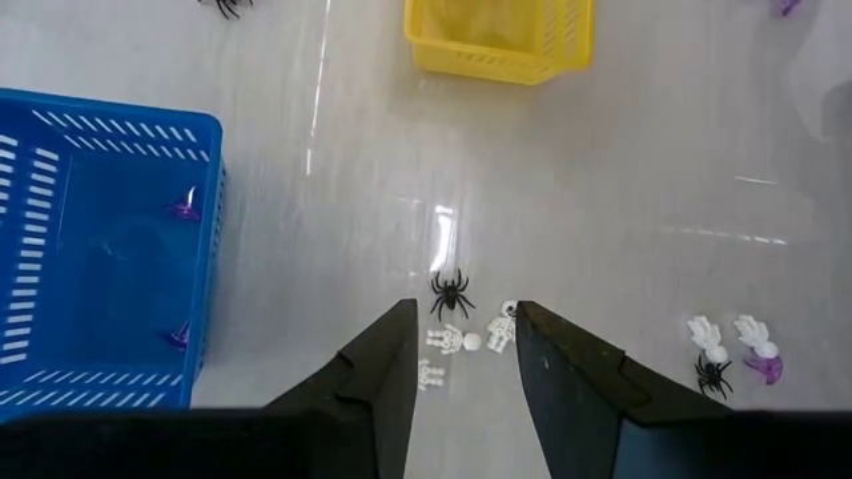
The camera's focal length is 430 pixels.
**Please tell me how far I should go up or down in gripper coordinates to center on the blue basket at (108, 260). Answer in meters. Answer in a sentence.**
The gripper's vertical error to the blue basket at (108, 260), expressed in its own frame, is 0.039m down.

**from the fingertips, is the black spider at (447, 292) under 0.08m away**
No

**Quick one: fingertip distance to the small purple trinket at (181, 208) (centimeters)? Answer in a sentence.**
Right now, the small purple trinket at (181, 208) is 22.4cm from the gripper tips.

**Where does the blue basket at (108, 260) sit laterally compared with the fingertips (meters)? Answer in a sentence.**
The left/right gap between the gripper fingers and the blue basket at (108, 260) measures 0.200m to the left.

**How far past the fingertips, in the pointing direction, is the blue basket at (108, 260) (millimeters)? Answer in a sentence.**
Counting only the direction the gripper points, the blue basket at (108, 260) is ahead of the jaw tips by 136mm.

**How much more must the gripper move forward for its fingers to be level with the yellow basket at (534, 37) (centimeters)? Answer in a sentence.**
Measured along the approach axis, the fingertips are short of the yellow basket at (534, 37) by 24.2cm.

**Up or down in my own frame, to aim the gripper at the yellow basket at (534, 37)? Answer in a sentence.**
In the gripper's frame, the vertical direction toward the yellow basket at (534, 37) is up.

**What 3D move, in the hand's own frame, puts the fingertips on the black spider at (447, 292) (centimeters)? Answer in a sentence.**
In the end effector's own frame, reaching the black spider at (447, 292) takes a move of 0.1cm to the right, 7.2cm down and 16.1cm forward.

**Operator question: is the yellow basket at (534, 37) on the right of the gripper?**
Yes

